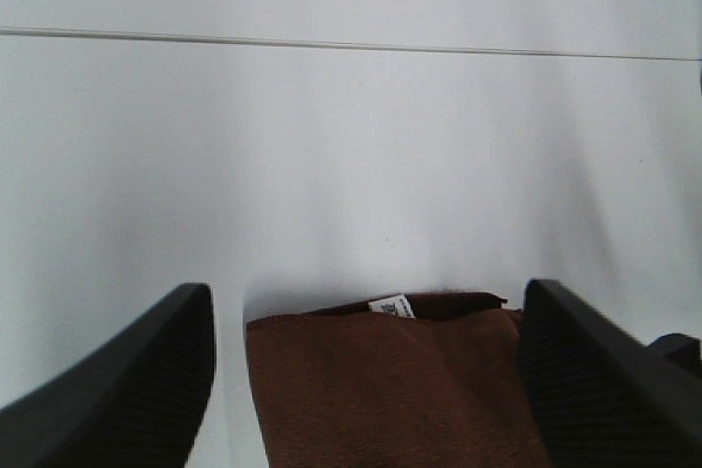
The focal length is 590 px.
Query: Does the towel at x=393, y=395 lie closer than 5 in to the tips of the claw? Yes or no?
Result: No
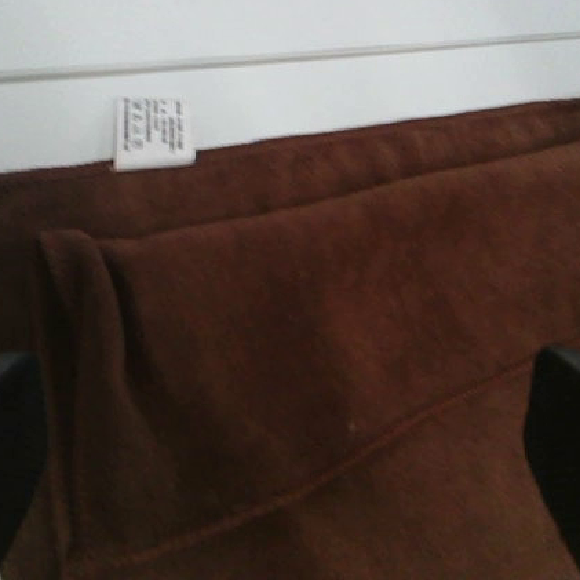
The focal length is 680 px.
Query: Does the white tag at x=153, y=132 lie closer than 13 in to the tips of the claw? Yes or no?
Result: Yes
